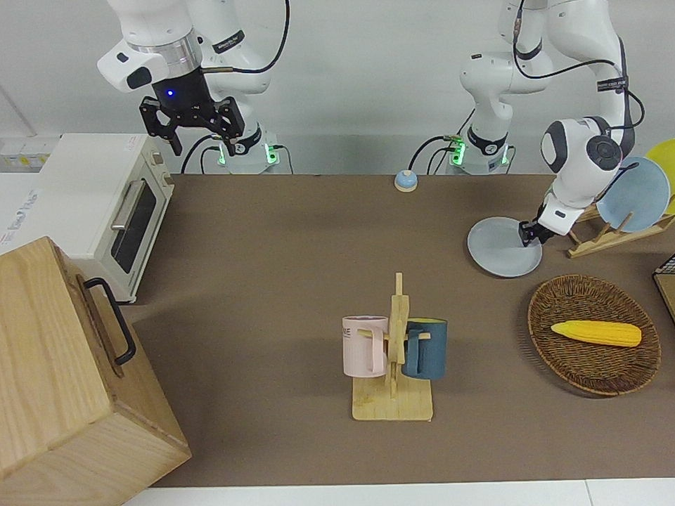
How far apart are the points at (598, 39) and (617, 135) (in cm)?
18.8
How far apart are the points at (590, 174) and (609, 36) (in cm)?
27.2
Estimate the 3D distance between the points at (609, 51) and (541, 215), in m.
0.337
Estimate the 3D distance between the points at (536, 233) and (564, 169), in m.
0.225
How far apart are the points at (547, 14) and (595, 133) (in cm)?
26.1
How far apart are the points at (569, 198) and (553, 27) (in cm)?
33.5
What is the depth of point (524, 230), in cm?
101.6
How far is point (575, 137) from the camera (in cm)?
84.1
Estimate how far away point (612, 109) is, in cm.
88.2
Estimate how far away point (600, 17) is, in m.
0.808
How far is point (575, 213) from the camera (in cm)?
90.3
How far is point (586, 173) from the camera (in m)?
0.813
